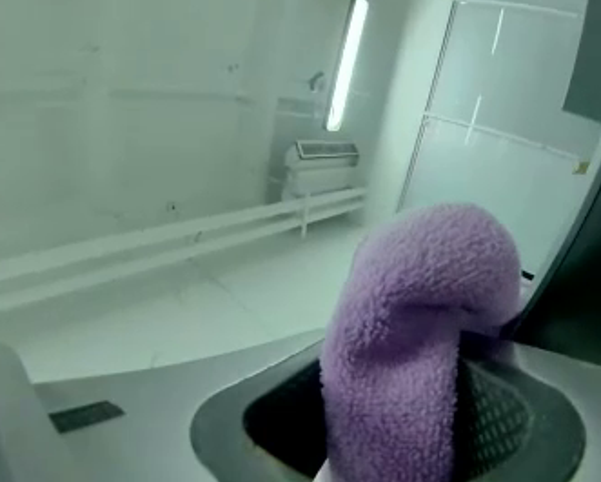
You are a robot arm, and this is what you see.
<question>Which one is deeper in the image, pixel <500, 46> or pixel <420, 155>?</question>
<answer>pixel <420, 155></answer>
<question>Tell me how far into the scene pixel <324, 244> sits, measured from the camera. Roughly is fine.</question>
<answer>2.8 m</answer>
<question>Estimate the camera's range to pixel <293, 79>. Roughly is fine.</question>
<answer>2.6 m</answer>
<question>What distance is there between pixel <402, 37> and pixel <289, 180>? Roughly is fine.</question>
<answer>1.9 m</answer>
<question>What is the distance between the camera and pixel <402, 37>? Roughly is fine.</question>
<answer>2.2 m</answer>
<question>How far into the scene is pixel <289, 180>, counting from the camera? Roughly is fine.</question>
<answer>2.7 m</answer>
